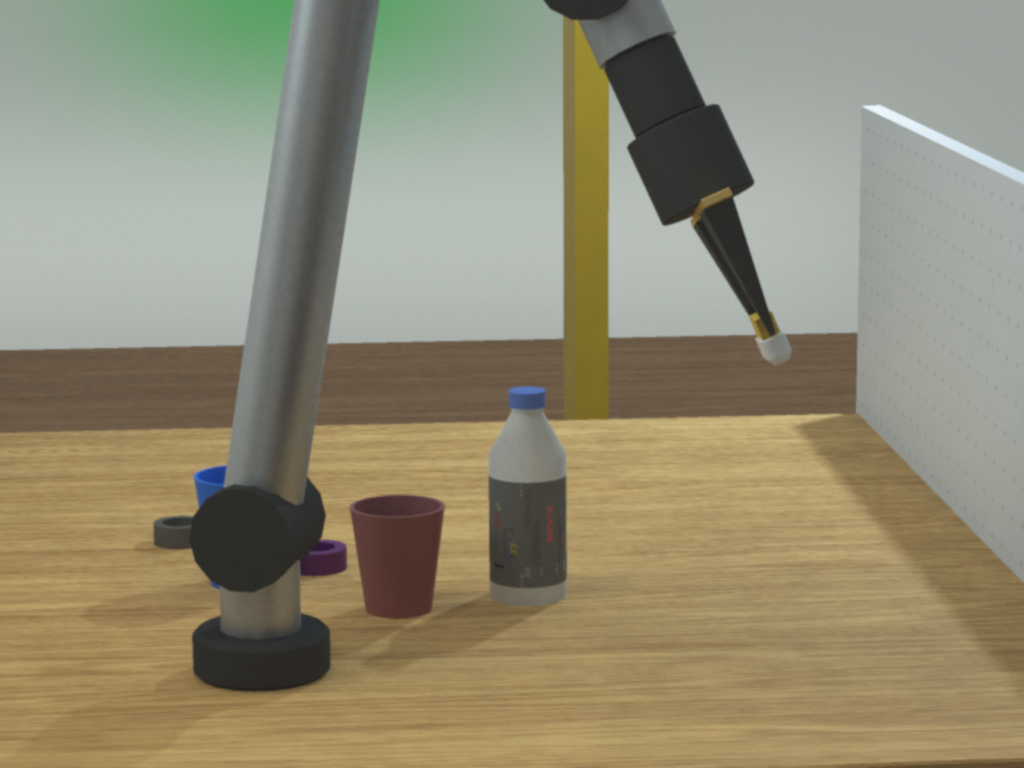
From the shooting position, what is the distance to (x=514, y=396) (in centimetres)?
225.9

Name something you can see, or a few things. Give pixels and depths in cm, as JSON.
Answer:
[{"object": "plug", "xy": [772, 343], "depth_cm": 194.3}]

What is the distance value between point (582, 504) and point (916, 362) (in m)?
0.371

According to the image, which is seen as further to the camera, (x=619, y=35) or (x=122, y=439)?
(x=122, y=439)

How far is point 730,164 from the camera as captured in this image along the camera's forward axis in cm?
193.8

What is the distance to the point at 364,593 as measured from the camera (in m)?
2.250

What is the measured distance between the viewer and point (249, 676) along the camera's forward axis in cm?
204.5

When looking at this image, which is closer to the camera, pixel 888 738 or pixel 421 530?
pixel 888 738

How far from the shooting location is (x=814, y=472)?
2.733 m

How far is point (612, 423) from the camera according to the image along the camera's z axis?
9.719 ft

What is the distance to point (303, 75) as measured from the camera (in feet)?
6.463

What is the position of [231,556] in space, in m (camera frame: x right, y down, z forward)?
(-0.205, 0.126, 2.039)

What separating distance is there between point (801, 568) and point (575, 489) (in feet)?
1.141

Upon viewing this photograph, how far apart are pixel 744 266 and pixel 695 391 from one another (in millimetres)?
4439

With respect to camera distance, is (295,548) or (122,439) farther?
(122,439)

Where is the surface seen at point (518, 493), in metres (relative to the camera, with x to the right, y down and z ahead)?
(0.005, 0.089, 2.254)

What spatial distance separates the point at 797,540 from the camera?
8.118ft

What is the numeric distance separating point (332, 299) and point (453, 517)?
22.53 inches
